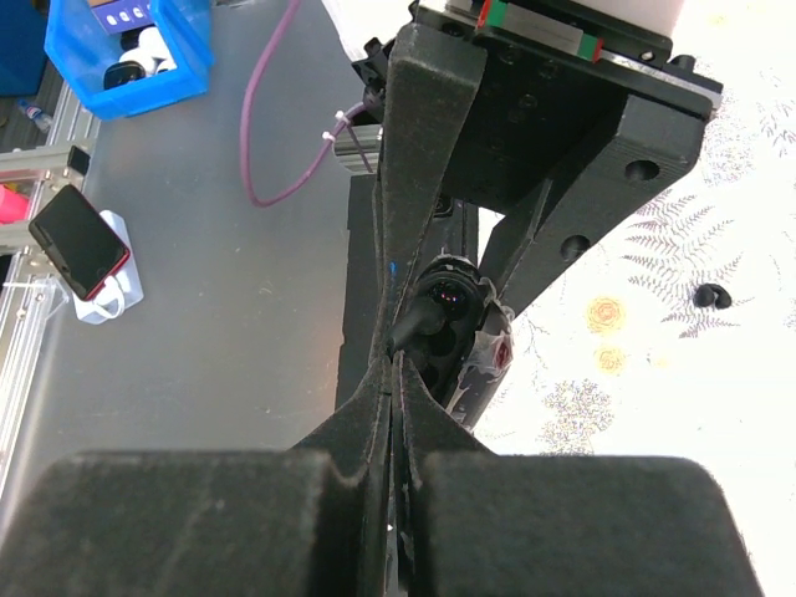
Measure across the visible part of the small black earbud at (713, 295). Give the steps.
Real size ≈ 2.8 cm
Endpoints: (696, 294), (731, 298)
Size in the image = √((731 - 696)² + (298 - 294)²) = 35 px
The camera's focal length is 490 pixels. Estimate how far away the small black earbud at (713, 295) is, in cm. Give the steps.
Distance from the camera = focal length × real size / size in the image = 490 × 2.8 / 35 = 39.2 cm
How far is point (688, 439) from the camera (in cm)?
39.0
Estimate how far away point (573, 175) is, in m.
0.131
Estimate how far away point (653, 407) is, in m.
0.403
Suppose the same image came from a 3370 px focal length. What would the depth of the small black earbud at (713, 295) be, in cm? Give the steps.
Distance from the camera = focal length × real size / size in the image = 3370 × 2.8 / 35 = 269.6 cm
